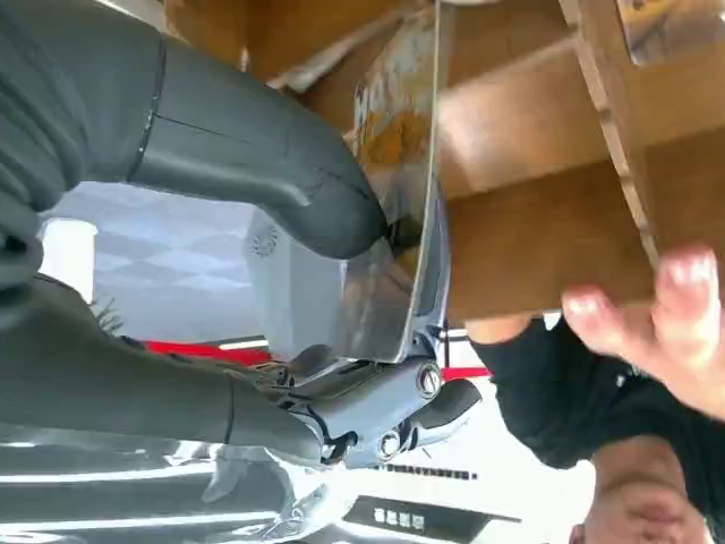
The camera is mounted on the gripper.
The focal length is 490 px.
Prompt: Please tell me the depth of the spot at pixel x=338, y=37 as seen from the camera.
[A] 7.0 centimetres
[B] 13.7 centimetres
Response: B

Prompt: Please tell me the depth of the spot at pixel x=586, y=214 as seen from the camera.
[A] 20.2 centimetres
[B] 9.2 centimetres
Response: A

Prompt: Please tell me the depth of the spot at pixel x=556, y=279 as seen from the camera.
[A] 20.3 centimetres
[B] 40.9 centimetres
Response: A

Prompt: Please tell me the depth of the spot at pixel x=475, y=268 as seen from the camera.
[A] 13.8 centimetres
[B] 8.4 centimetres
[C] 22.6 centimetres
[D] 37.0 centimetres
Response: C

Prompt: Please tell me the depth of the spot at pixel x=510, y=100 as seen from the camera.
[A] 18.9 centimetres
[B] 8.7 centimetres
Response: A

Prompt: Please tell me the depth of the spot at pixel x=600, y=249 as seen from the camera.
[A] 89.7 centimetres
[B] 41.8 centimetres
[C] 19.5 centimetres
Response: C

